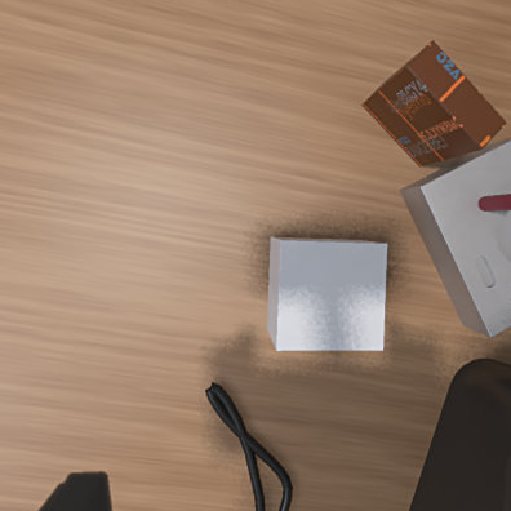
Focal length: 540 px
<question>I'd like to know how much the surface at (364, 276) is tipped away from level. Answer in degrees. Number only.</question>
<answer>0</answer>
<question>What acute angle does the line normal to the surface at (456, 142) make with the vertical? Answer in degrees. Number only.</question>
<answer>90</answer>
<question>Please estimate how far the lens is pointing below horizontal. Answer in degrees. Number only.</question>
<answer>85</answer>
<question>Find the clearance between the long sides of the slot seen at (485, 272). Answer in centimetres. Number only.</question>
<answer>0.8</answer>
